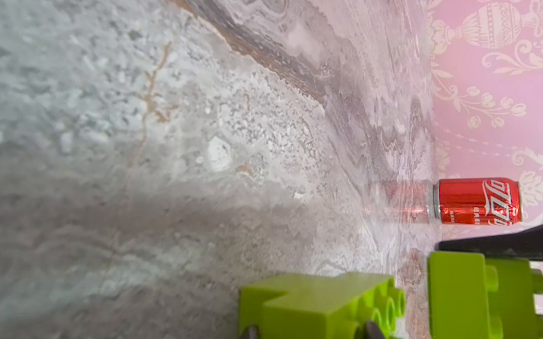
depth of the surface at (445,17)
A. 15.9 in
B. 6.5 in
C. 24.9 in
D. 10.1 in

C

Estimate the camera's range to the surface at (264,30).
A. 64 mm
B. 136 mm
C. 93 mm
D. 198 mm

B

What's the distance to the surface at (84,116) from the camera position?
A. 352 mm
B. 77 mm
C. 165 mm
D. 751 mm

B

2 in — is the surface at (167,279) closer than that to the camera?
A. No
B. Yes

A

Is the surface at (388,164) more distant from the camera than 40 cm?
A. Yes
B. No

B

